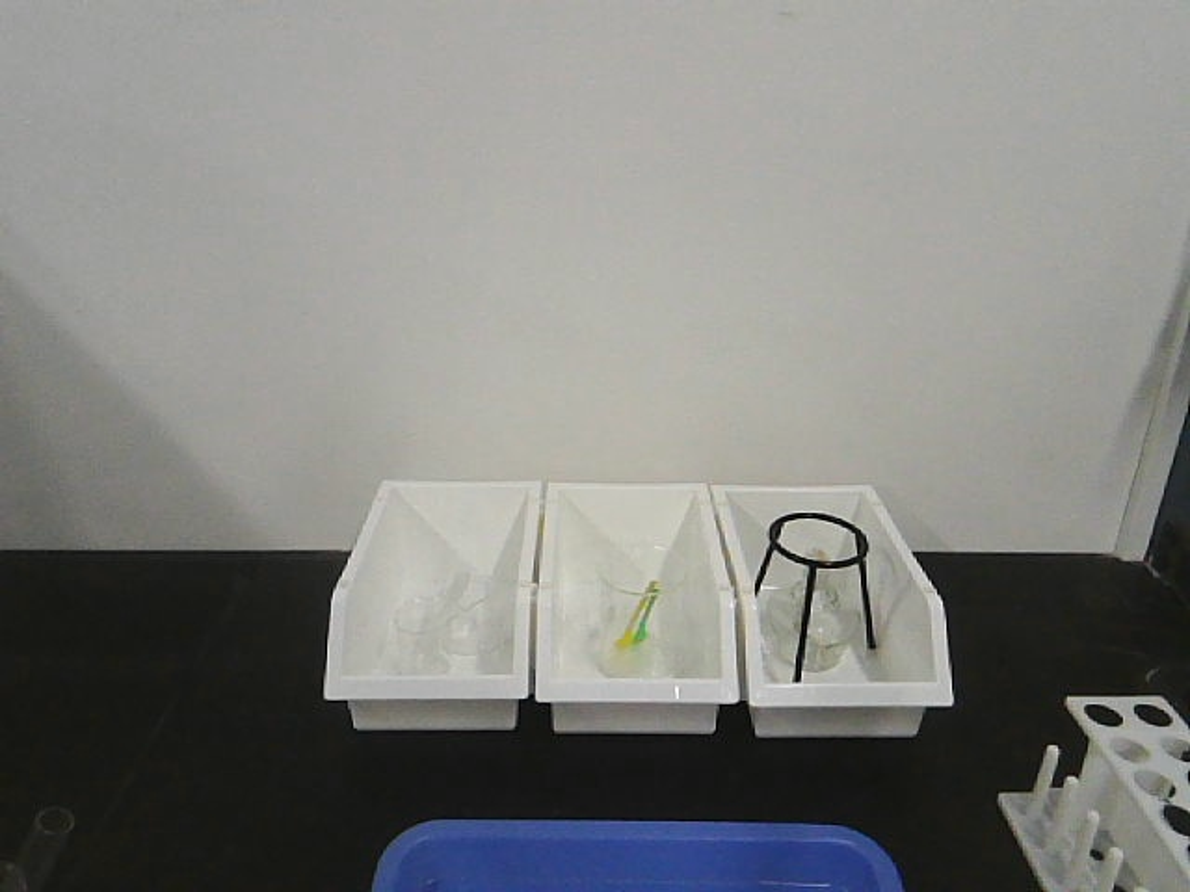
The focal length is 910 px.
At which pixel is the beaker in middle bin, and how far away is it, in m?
(633, 577), 0.893 m
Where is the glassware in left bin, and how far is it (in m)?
(426, 636), 0.824 m
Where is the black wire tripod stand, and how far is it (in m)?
(863, 536), 0.846 m
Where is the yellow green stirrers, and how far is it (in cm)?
(634, 634), 81.6 cm
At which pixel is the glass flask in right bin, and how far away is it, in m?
(828, 643), 0.813 m
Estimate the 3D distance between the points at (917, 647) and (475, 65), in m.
0.608
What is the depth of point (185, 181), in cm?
82.5
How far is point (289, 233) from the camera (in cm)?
84.3
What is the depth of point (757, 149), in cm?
80.9
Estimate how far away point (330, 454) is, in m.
0.928
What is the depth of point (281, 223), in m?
0.840
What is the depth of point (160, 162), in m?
0.816
